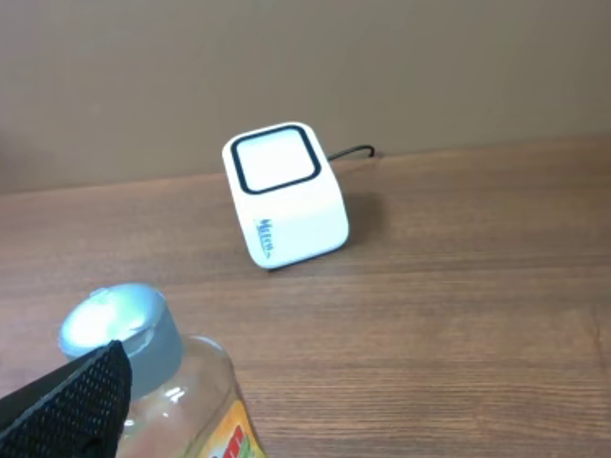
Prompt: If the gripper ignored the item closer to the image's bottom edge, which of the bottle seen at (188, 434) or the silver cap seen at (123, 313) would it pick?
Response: the silver cap

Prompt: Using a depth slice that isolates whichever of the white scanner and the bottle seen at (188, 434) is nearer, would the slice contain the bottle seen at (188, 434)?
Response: yes

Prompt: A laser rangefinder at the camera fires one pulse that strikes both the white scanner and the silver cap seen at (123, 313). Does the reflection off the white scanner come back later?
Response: yes

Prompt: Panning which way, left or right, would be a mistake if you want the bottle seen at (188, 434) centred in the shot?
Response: right

